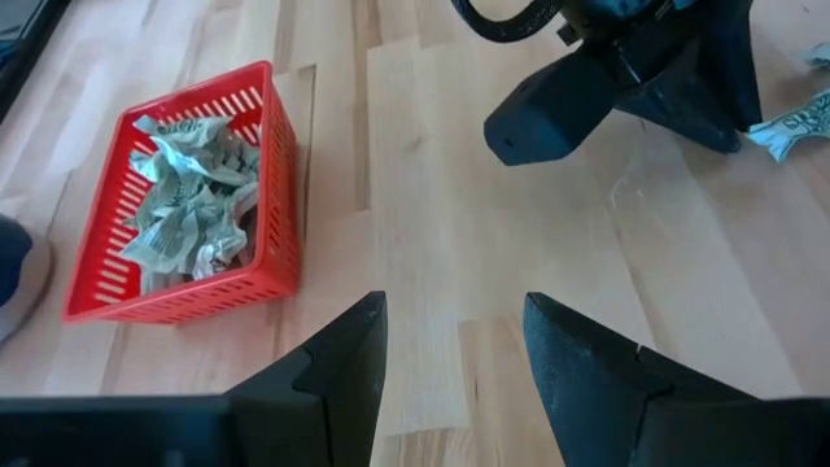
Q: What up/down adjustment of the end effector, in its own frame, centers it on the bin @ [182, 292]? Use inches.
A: 1.4 inches down.
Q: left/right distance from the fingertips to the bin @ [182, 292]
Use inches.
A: 4.7 inches left.
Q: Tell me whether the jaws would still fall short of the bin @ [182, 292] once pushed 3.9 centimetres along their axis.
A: Yes.
